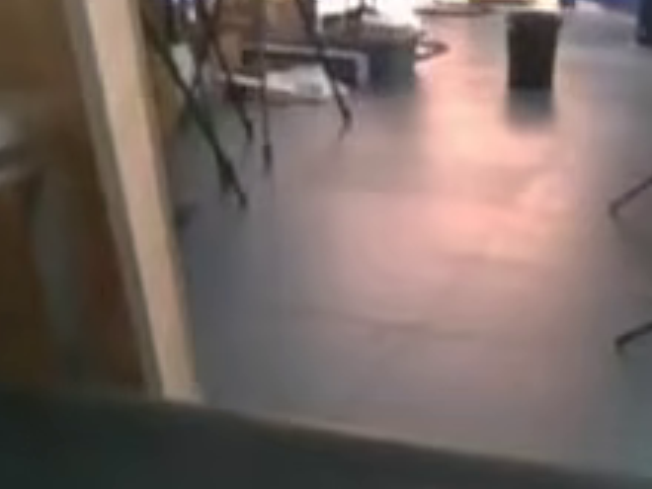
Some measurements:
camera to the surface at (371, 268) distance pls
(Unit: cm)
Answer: 283.7
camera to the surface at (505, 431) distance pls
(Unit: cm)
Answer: 195.1
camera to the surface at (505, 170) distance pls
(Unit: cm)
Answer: 364.7
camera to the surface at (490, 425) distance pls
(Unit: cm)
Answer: 198.2
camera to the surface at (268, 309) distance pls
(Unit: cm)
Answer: 261.1
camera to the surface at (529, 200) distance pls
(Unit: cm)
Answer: 331.0
